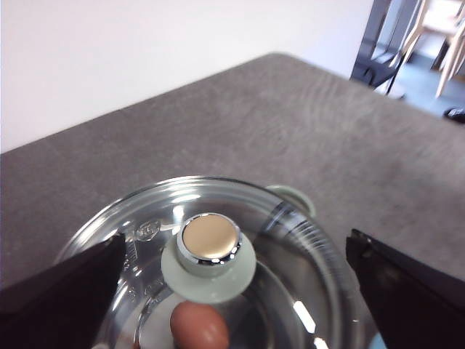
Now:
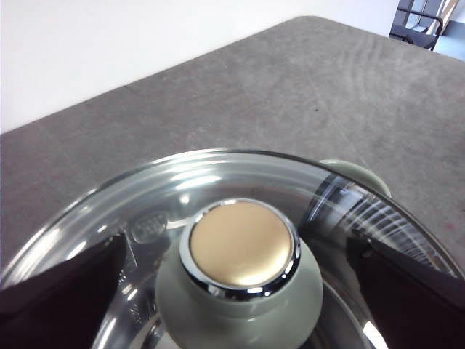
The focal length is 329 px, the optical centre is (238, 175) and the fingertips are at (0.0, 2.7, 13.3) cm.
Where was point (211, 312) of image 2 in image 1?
[191, 274]
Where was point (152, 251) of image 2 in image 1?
[149, 246]
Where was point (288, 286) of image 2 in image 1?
[233, 260]
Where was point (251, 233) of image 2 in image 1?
[215, 232]
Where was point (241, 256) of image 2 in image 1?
[209, 244]
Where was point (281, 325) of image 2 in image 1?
[229, 283]
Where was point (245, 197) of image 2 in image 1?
[214, 212]
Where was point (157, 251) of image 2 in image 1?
[155, 244]
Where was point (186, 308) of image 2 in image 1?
[178, 272]
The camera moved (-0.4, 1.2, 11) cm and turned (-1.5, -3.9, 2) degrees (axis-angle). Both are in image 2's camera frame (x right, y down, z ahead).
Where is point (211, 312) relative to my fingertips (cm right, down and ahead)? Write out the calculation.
Match in image 1: (191, 274)
Lens distortion: small
Corrected for the turn = (191, 274) rotated by (1.5, 3.9, -2) degrees = (217, 265)
Parallax in y = 265 − 312 = -47 px
Pixels from centre = 265 − 175 = 90 px
Depth = (focal length × move down − pixels from centre × move ahead) / parallax = (329 × 1.2 − 90 × 11) / (-47) = (394.8 − 990) / (-47) = -595.2 / (-47) = 12.7 cm
Right of the camera = (x − centre x) × depth / focal length = (211 − 238) × 12.7 / 329 = -1.0 cm
Down from the camera = (y − centre y) × depth / focal length = (312 − 175) × 12.7 / 329 = 5.3 cm
Offset = (right, down, depth) − fingertips = (-1.0, 5.3, 12.7) − (0.0, 2.7, 13.3) = (-1.0, 2.6, -0.6) cm
Is that point where the fingertips would close? no
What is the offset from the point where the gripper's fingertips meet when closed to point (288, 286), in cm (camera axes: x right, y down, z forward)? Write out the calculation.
Match in image 1: (233, 260)
Lens distortion: small
Corrected for the turn = (233, 260) rotated by (1.5, 3.9, -2) degrees = (258, 251)
Parallax in y = 251 − 286 = -35 px
Pixels from centre = 251 − 175 = 76 px
Depth = (focal length × move down − pixels from centre × move ahead) / parallax = (329 × 1.2 − 76 × 11) / (-35) = (394.8 − 836) / (-35) = -441.2 / (-35) = 12.6 cm
Right of the camera = (x − centre x) × depth / focal length = (288 − 238) × 12.6 / 329 = 1.9 cm
Down from the camera = (y − centre y) × depth / focal length = (286 − 175) × 12.6 / 329 = 4.3 cm
Offset = (right, down, depth) − fingertips = (1.9, 4.3, 12.6) − (0.0, 2.7, 13.3) = (1.9, 1.6, -0.7) cm
Is that point where the fingertips would close? maybe
